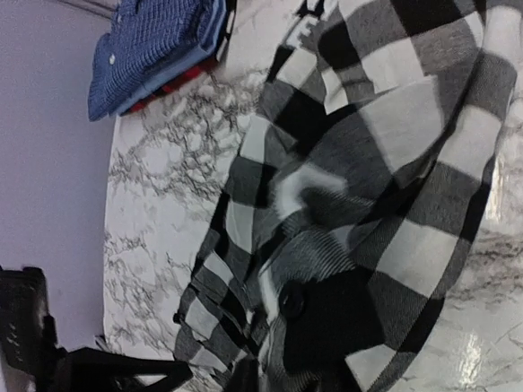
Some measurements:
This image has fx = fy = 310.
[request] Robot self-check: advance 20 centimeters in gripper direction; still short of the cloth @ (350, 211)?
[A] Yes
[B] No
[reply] B
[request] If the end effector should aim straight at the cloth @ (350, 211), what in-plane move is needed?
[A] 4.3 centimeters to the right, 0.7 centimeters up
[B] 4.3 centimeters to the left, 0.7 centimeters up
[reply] A
